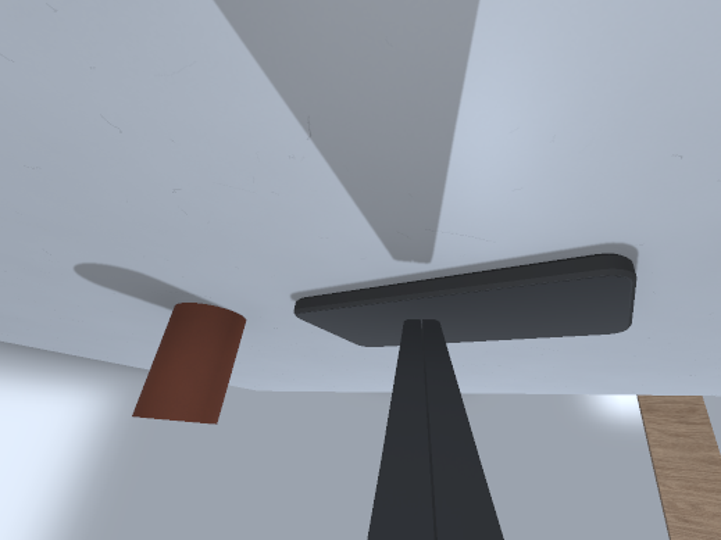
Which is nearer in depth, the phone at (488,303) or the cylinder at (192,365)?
the phone

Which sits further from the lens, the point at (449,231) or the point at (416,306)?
the point at (416,306)

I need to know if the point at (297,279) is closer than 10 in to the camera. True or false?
true

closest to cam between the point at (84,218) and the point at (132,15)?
the point at (132,15)

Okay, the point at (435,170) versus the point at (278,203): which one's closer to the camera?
the point at (435,170)

